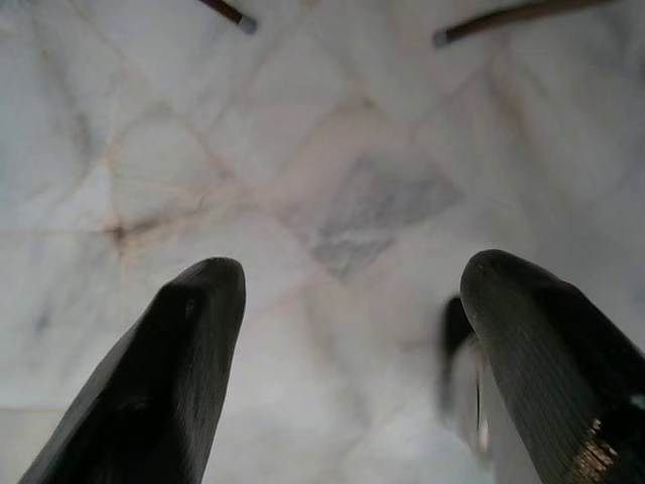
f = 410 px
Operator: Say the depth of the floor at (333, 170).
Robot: About 0.696 meters
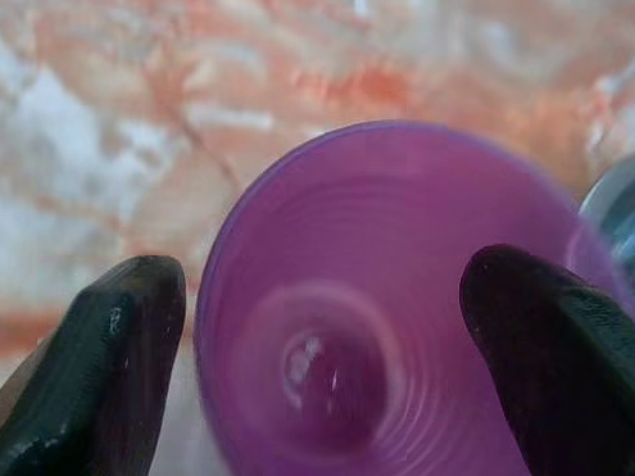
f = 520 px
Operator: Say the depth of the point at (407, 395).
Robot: About 0.148 meters
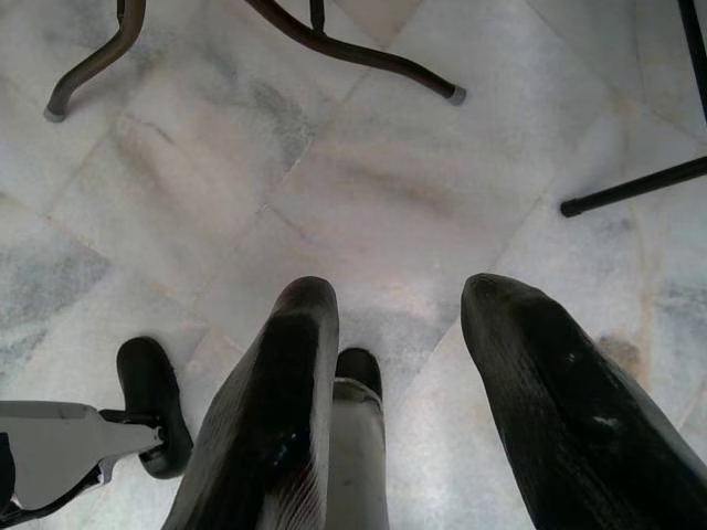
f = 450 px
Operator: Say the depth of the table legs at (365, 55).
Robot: About 0.571 meters
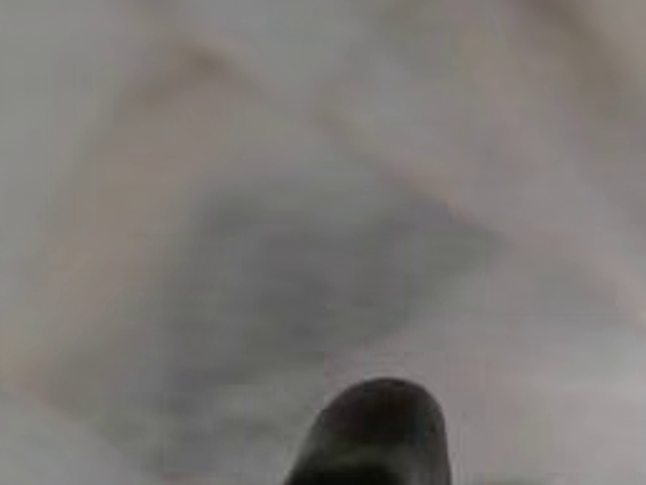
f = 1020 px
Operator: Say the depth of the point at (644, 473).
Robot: About 0.598 meters
